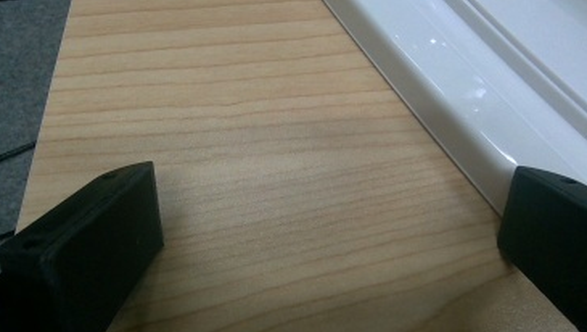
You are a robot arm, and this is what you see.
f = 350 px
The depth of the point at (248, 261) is 101 mm.
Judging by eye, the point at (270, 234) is 105 mm from the camera.
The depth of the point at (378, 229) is 106 mm.
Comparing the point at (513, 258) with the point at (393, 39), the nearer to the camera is the point at (513, 258).
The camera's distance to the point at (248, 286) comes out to 99 mm.
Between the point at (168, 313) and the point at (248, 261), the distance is 25 mm.
